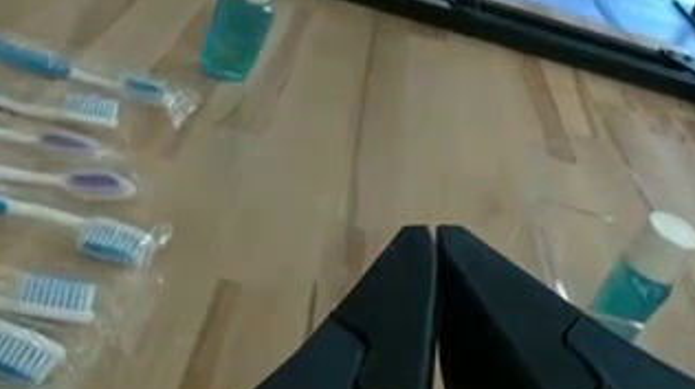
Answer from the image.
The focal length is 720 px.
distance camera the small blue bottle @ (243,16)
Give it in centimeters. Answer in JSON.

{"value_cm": 44.3}

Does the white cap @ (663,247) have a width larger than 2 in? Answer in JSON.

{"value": false}

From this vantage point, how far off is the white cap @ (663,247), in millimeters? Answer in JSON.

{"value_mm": 277}

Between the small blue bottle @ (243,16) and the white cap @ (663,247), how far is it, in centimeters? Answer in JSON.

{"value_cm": 28.2}

